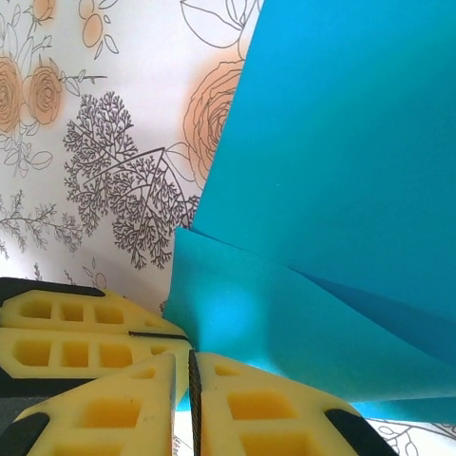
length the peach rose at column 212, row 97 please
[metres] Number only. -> 0.032
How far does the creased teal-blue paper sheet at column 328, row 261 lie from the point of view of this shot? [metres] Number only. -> 0.095
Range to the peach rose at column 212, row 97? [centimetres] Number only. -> 11.3
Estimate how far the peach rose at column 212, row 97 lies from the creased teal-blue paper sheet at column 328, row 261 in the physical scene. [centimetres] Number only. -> 5.9
